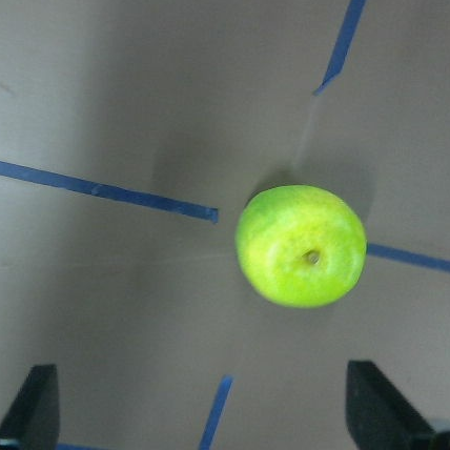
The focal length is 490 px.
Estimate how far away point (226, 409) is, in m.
0.48
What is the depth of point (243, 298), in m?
0.43
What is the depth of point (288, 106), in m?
0.37
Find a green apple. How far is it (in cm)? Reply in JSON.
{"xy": [300, 237], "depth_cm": 32.3}
